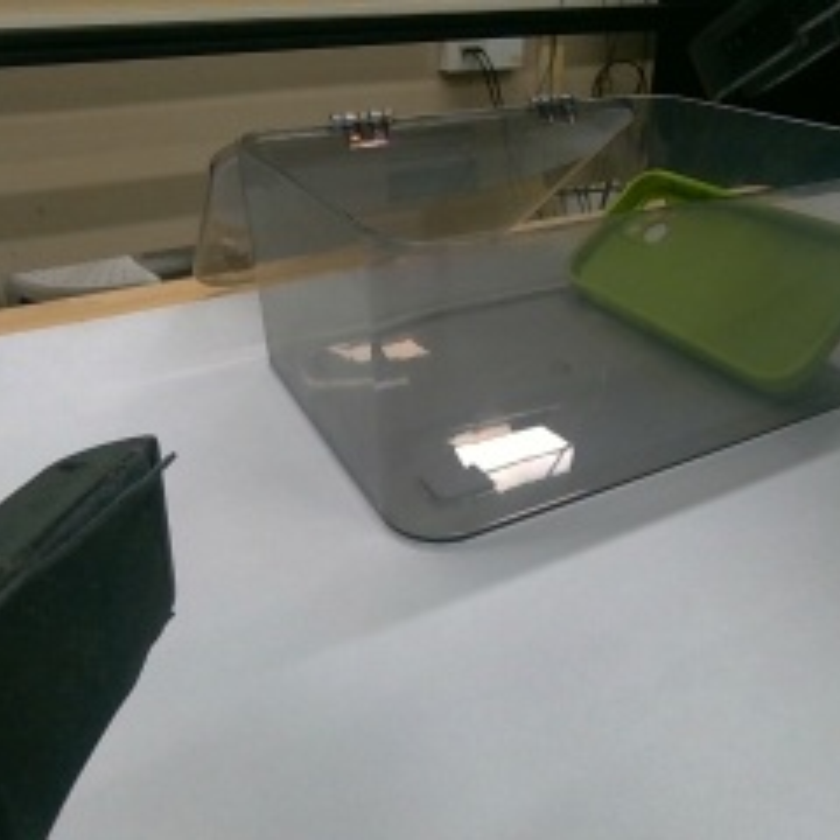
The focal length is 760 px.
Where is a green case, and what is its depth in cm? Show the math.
Position in the image: (747, 278)
Endpoints: (690, 351), (762, 207)
Span in pixels = sqrt((762 - 690)^2 + (351 - 207)^2) = 161 px
Actual span: about 4.9 cm
Depth = focal length * actual span / span in pixels = 760 * 4.9 / 161 = 23.1 cm
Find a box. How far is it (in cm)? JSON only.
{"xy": [586, 285], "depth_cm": 21.5}
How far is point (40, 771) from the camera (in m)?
0.069
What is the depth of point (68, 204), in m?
1.284
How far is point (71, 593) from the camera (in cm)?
7.4
